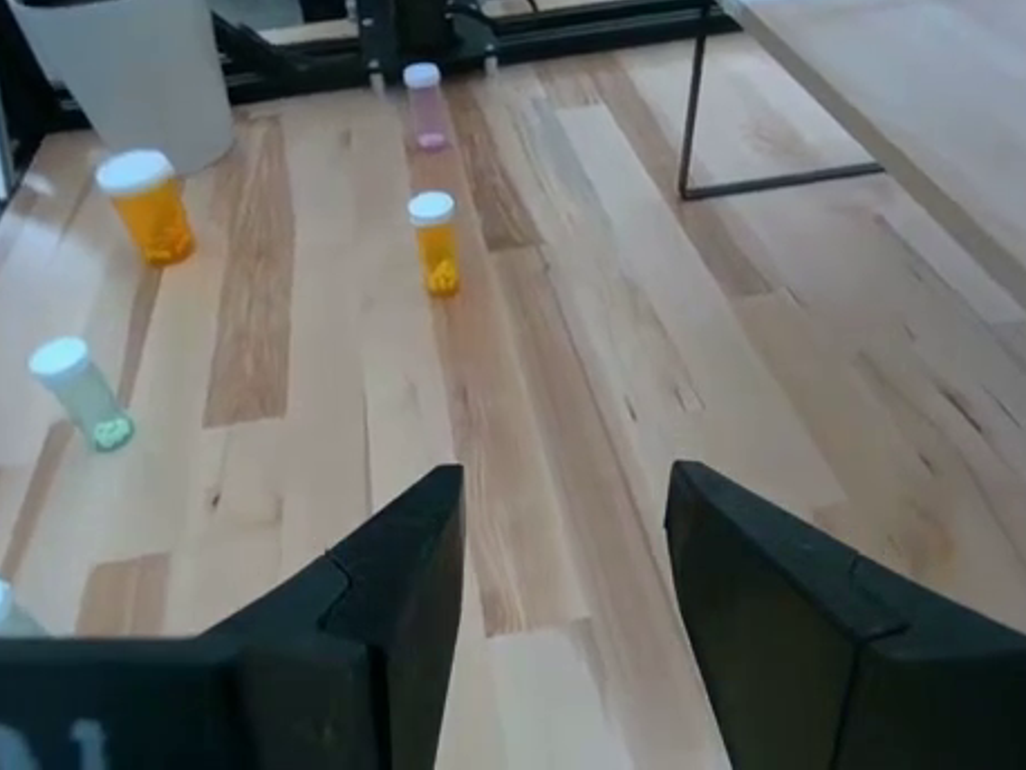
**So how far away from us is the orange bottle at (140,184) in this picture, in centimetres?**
I'd estimate 45.9 centimetres.

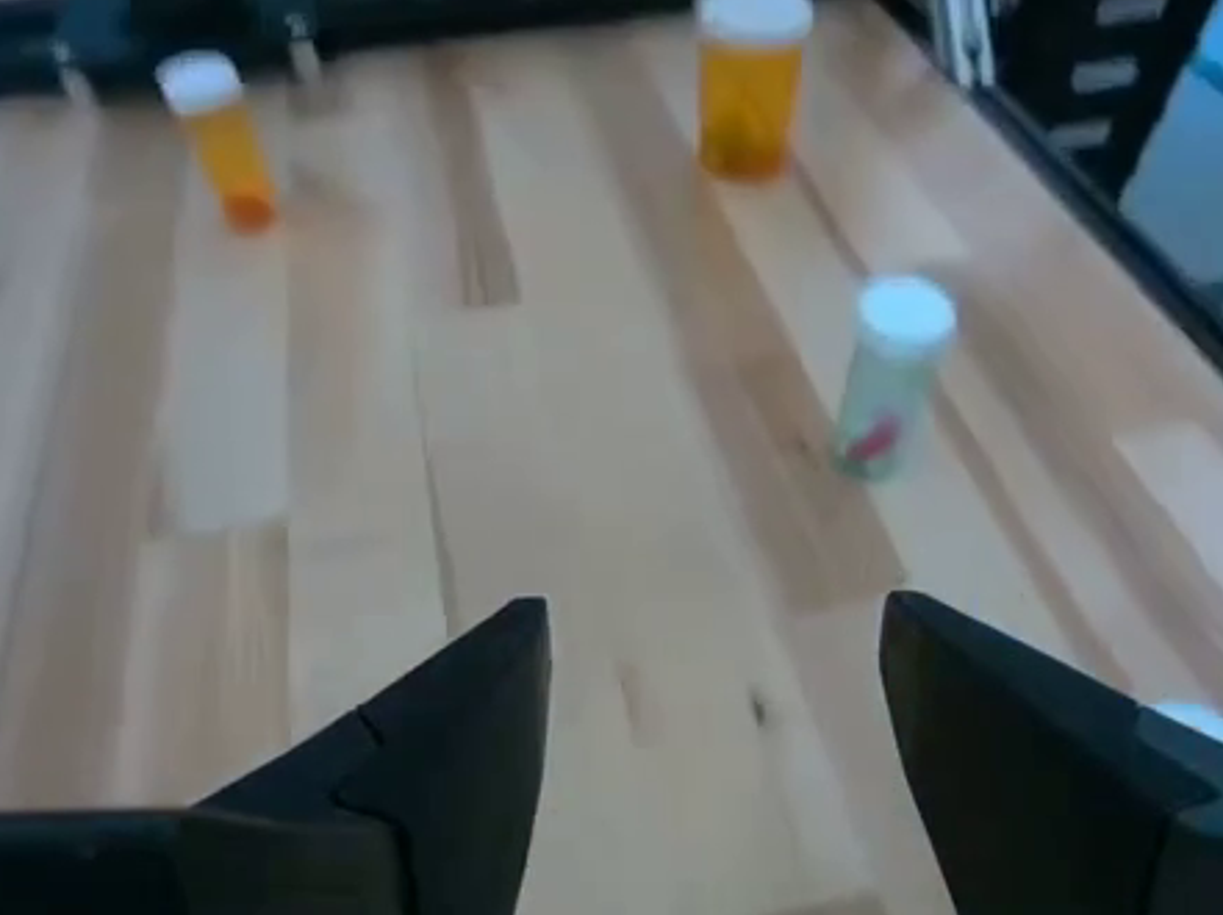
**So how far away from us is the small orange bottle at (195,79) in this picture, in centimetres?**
I'd estimate 32.6 centimetres.

